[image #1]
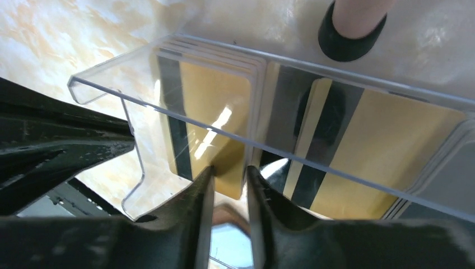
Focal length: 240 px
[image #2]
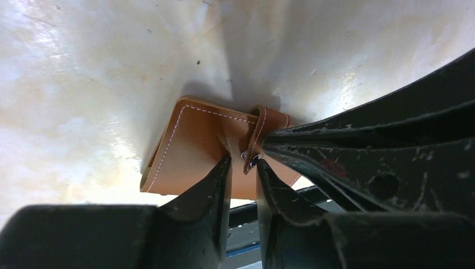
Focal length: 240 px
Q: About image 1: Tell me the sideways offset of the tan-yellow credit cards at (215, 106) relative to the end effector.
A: Left by 6 mm.
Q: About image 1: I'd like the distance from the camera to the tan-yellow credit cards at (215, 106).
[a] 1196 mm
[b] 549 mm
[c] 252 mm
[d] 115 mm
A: [d] 115 mm
